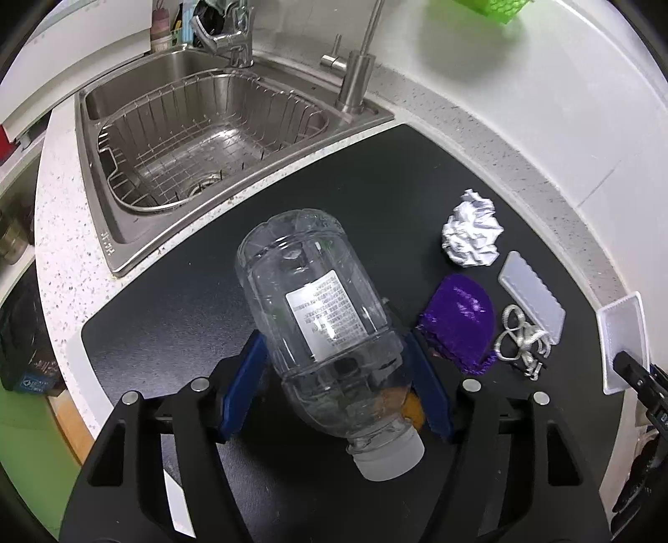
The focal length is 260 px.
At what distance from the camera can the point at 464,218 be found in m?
0.188

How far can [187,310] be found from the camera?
5.88 inches

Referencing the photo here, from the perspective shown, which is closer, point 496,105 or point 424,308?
point 424,308

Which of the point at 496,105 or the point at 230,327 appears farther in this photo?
the point at 496,105

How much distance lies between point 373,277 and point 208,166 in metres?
0.403

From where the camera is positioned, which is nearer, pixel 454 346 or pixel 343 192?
pixel 454 346

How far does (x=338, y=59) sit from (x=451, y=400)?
384 millimetres

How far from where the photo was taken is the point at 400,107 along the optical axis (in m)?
0.357

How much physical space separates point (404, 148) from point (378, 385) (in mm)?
289

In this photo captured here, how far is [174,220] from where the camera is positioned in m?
0.176

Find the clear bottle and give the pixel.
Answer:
(322,318)

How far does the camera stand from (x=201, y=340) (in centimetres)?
14.3

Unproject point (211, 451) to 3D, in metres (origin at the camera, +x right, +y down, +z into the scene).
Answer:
(-0.030, 0.045, 0.047)

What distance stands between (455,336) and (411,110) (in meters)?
0.361

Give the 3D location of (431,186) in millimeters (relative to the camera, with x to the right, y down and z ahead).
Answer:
(110, -93, 261)

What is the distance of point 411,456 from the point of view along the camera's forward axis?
8.4 centimetres

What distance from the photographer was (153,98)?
29.2 centimetres

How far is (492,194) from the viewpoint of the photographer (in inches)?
11.42
